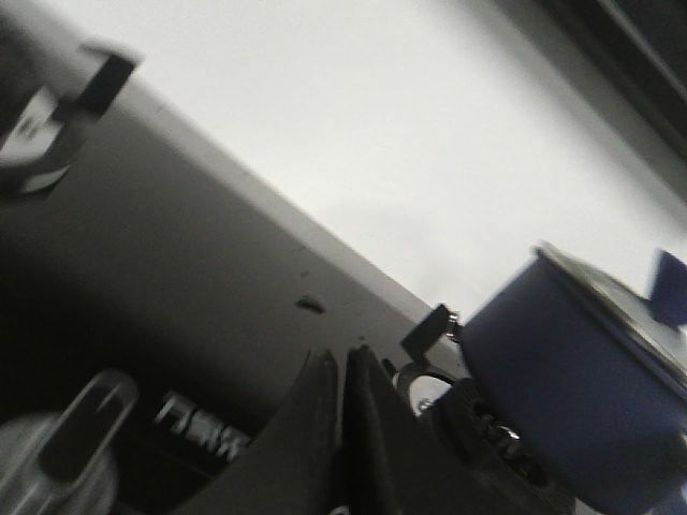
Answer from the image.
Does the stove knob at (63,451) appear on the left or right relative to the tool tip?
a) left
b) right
a)
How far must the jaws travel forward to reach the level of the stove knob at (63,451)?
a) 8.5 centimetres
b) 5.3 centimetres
b)
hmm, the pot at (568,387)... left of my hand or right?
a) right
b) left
a)
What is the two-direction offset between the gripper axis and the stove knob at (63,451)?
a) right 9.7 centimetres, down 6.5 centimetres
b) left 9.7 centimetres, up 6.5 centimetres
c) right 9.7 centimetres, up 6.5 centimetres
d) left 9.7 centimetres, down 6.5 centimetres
d)
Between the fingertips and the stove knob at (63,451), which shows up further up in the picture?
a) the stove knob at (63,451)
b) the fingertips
b)
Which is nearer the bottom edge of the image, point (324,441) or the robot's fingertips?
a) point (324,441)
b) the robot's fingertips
a)
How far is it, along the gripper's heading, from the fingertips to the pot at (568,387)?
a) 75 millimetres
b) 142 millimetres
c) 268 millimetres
b)
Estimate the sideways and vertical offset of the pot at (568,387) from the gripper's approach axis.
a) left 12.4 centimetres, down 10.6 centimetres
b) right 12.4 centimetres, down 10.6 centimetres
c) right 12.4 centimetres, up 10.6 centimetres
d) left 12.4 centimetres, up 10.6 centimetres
b)
